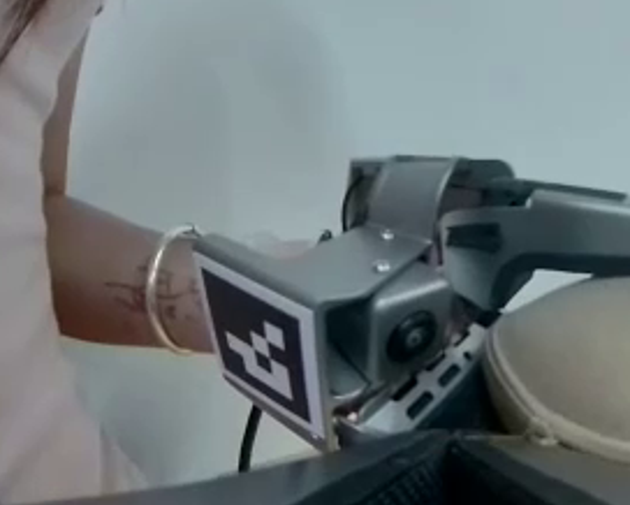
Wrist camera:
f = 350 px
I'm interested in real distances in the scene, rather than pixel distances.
Query: I'd like to know the distance between the spot at pixel (508,158) and the spot at pixel (496,306). Answer in a sentence.
Result: In the real scene, the spot at pixel (508,158) and the spot at pixel (496,306) are separated by 48.7 centimeters, point to point.
Query: I'd like to know the distance between the spot at pixel (531,121) and the spot at pixel (327,42). Answer in a sentence.
Result: In the real scene, the spot at pixel (531,121) and the spot at pixel (327,42) are separated by 37.7 centimeters, point to point.
Query: I'd like to know the distance between the spot at pixel (515,3) and the spot at pixel (272,371). Answer in a sentence.
Result: In the real scene, the spot at pixel (515,3) and the spot at pixel (272,371) are separated by 70.0 centimeters, point to point.
Query: What's the distance from my viewpoint to the spot at pixel (272,371)? Answer in a sentence.
Result: The image puts the spot at pixel (272,371) at a depth of 12.7 centimeters.
Query: Tell me how far into the scene the spot at pixel (327,42) sits, measured from the camera. Answer in a sentence.
Result: The range from the camera to the spot at pixel (327,42) is 41.8 centimeters.
Query: farther from camera: the spot at pixel (515,3) than the spot at pixel (496,306)? Yes or no?
Result: yes
Query: Depth estimate for the spot at pixel (225,418), please. Answer in a sentence.
Result: The estimated depth of the spot at pixel (225,418) from the camera is 43.1 centimeters.
Query: Range to the spot at pixel (508,158)? Answer in a sentence.
Result: The z-distance from the camera to the spot at pixel (508,158) is 50.8 centimeters.
